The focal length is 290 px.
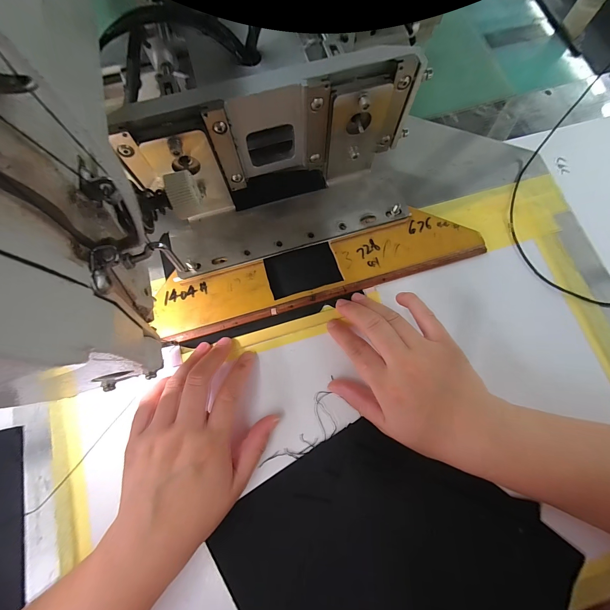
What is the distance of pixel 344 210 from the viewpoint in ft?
0.903

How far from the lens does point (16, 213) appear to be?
7.7 centimetres

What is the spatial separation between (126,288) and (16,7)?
0.097 m

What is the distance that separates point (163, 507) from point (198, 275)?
0.174 metres

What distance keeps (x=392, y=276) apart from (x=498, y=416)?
135 mm

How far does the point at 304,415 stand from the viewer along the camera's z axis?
0.247 metres

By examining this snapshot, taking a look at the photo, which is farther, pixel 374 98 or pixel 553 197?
pixel 553 197

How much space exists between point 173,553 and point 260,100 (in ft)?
0.991

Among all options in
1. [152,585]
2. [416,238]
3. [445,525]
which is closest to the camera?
[152,585]

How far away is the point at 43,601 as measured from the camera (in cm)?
18.4

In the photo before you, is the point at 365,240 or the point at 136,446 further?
the point at 365,240

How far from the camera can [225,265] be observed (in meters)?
0.267

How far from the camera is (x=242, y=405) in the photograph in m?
0.232

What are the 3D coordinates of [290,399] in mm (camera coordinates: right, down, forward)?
(-13, 81, 251)

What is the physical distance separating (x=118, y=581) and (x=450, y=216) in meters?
0.379

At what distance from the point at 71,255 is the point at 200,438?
15.2 cm

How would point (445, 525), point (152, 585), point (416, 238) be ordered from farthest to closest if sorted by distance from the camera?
point (416, 238), point (445, 525), point (152, 585)

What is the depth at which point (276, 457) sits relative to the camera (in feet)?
0.777

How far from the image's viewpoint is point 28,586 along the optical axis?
8.37 inches

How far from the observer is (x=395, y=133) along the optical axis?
253 millimetres

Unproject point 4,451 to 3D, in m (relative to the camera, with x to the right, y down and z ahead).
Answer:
(-0.243, 0.118, 0.236)

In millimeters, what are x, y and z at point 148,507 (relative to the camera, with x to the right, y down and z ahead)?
(-101, 131, 189)

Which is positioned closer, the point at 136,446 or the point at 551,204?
the point at 136,446
